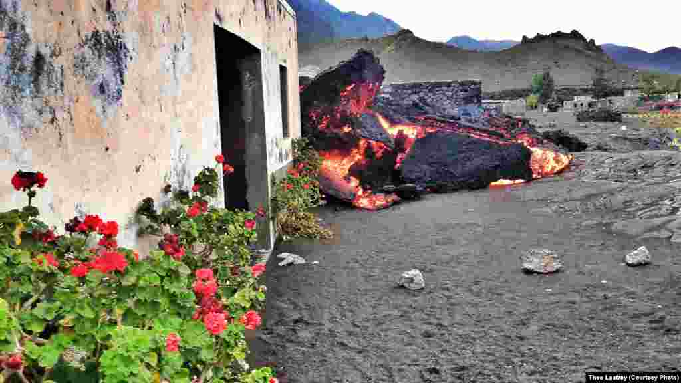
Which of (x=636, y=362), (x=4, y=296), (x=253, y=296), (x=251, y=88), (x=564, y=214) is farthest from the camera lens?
(x=564, y=214)

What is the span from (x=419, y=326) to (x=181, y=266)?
8.46 ft

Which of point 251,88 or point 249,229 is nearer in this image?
point 249,229

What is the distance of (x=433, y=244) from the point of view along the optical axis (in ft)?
21.4

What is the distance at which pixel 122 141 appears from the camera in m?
2.47

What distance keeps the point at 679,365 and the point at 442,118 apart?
10.5m

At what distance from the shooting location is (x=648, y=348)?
129 inches

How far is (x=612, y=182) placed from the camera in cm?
886

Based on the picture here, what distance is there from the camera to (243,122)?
231 inches

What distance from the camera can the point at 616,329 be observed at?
11.9 feet

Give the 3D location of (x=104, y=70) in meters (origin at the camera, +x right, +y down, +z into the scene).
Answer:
(-1.18, -0.60, 2.32)

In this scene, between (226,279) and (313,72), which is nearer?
(226,279)

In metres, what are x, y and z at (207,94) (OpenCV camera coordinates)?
(-1.13, -0.82, 3.93)

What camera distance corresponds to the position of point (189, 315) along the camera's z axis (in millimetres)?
1764

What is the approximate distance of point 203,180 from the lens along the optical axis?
3469 millimetres

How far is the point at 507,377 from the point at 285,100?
6127 mm

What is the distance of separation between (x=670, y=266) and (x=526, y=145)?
7.40 meters

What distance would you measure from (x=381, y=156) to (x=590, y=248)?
5.46m

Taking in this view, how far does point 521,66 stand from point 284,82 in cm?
8008

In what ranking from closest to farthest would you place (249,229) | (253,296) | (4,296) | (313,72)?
1. (4,296)
2. (253,296)
3. (249,229)
4. (313,72)

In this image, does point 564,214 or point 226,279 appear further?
point 564,214

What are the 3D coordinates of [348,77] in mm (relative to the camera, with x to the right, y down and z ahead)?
(190, -2609, 10664)

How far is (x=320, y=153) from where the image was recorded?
10.1 m
